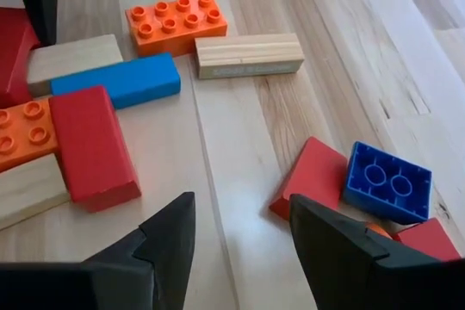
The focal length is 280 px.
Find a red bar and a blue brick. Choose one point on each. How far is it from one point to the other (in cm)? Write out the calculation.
Red bar: at (93, 155), depth: about 13.8 cm
Blue brick: at (387, 180), depth: about 16.2 cm
Offset across the image: about 16.1 cm
Depth offset = 16.2 - 13.8 = 2.4 cm
Total distance = sqrt(offset across the image^2 + depth offset^2) = sqrt(16.1^2 + 2.4^2) = 16.3 cm
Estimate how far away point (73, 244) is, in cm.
14.9
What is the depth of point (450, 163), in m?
0.194
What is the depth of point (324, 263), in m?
0.076
